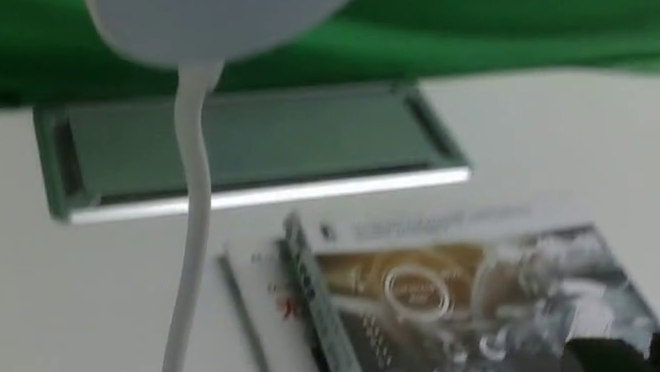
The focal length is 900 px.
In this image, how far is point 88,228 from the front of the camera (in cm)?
54.2

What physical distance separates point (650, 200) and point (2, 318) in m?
0.433

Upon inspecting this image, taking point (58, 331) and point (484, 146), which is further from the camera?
point (484, 146)

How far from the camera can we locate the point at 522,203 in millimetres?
574

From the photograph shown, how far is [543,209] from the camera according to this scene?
57.4 cm

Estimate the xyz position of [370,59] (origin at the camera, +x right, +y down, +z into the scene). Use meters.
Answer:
(0.030, -0.095, 0.679)

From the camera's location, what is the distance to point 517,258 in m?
0.537

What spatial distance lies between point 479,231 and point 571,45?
26.6 cm

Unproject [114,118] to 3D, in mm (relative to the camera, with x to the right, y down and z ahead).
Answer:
(-147, -46, 613)

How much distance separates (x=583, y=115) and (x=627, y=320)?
22.6 cm

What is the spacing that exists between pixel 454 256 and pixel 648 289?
13.8cm

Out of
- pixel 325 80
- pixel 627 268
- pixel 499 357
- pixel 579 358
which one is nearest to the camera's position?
pixel 579 358

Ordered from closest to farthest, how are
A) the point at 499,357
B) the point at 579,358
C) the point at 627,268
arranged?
1. the point at 579,358
2. the point at 499,357
3. the point at 627,268

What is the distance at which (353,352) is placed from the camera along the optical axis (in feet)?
1.500

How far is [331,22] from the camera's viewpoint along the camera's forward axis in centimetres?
65.3

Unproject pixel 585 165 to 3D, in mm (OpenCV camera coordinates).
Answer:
(183, -14, 657)

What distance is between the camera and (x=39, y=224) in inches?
21.16

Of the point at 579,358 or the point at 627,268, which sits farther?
the point at 627,268

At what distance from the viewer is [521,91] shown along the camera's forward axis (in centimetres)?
71.3

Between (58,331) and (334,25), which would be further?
(334,25)

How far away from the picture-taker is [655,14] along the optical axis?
764 mm

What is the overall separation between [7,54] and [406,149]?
27.6 centimetres

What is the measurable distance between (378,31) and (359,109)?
61 mm
